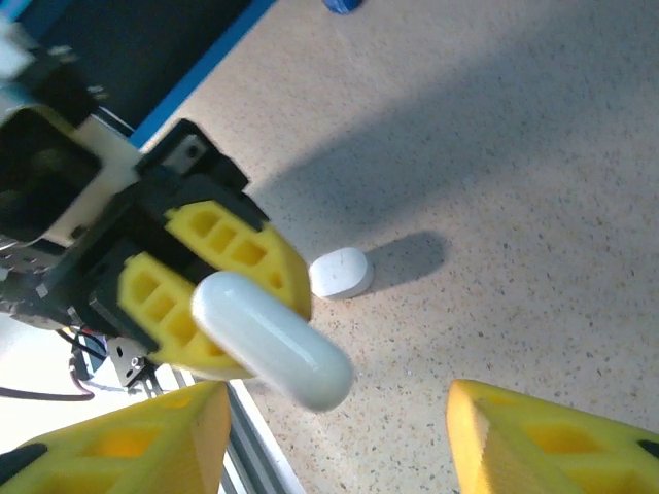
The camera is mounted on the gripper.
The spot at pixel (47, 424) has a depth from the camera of 49.6cm.
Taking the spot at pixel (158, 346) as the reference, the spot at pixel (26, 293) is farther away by 22.7cm.
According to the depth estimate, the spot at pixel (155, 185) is 16.6cm from the camera.
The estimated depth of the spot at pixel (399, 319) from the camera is 34.0cm.
